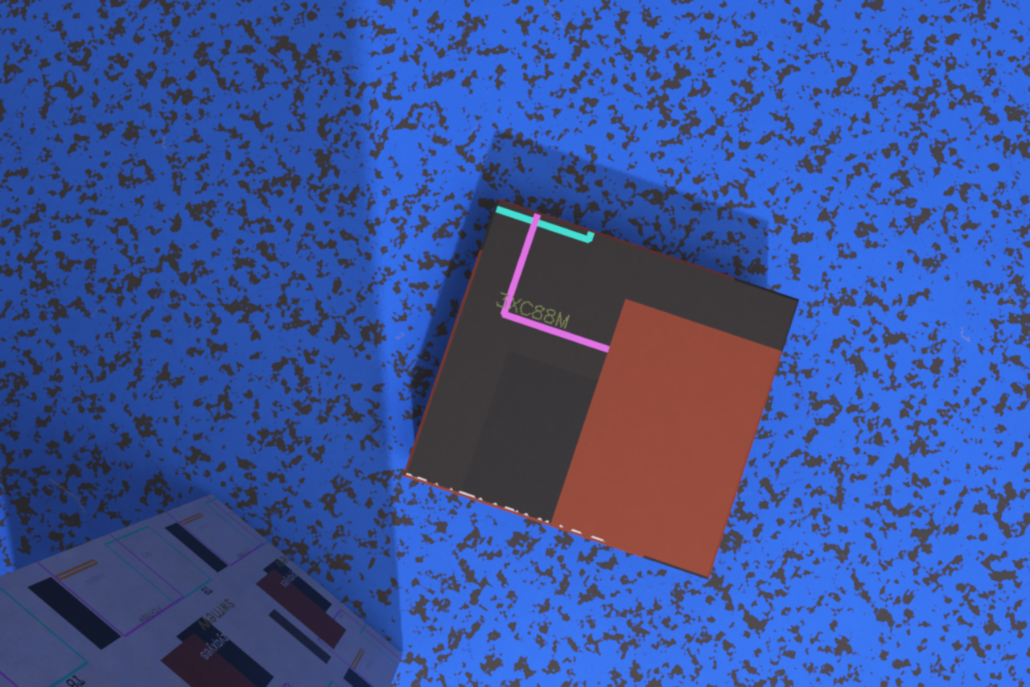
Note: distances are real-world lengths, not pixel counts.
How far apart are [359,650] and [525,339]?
3.56 inches

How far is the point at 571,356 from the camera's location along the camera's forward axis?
0.206 metres

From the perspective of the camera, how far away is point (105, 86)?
9.32 inches

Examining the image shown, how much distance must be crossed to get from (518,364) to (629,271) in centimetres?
3.6

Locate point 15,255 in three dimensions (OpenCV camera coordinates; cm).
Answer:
(-14.2, -2.5, 23.5)

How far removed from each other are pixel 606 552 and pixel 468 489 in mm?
51

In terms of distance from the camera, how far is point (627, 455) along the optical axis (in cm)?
20.5

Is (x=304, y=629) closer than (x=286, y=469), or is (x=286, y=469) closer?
(x=304, y=629)

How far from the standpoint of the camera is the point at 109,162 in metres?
0.236

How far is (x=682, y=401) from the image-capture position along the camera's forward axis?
0.206m

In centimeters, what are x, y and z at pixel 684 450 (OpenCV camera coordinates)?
(4.2, 2.6, 20.5)

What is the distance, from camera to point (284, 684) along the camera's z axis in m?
0.171

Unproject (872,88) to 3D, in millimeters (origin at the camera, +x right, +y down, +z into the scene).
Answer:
(103, -73, 237)

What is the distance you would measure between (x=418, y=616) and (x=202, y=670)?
0.278 feet

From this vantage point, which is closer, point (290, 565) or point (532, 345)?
point (532, 345)

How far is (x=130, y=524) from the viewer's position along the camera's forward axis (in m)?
0.232

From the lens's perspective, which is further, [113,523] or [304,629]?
[113,523]

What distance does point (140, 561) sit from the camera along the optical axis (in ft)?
0.565

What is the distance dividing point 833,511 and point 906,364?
4.6 centimetres

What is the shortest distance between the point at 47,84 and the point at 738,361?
208 millimetres

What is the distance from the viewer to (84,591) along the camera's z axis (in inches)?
5.87
